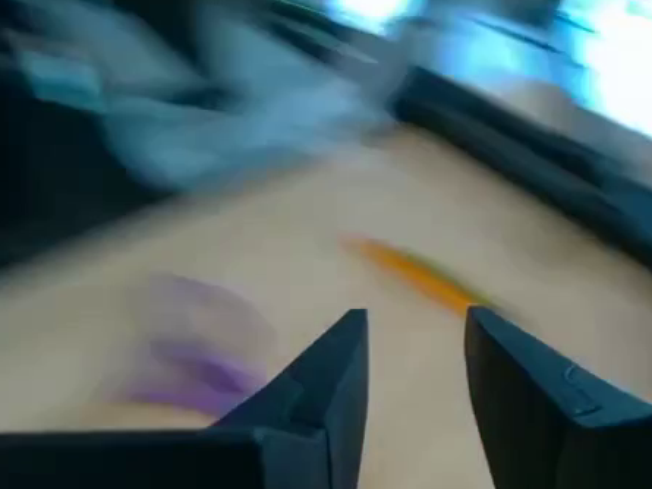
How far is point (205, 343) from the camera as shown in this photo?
276 millimetres

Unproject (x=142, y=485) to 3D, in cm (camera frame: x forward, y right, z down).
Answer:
(3.7, -1.4, 1.8)

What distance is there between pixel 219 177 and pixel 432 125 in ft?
0.69

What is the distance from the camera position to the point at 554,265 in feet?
1.07

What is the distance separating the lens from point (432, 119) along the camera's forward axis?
0.46 metres

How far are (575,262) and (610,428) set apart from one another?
0.32m

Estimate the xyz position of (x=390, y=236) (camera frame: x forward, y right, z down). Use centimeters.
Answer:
(34.4, 4.8, -0.6)

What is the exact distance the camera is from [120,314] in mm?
291

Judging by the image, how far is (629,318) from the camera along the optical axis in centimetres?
29.2

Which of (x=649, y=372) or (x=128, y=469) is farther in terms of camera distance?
(x=649, y=372)

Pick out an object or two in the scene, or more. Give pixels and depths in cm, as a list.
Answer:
- orange pencil [422,278]: 31.5 cm

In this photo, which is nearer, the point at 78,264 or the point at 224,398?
the point at 224,398

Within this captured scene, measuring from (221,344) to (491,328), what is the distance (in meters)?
0.21

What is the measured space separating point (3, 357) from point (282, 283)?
0.509 feet

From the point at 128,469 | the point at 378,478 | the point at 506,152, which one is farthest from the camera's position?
the point at 506,152

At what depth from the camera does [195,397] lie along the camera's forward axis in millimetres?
251

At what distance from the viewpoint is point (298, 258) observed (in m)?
0.33

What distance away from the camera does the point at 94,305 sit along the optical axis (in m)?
0.29
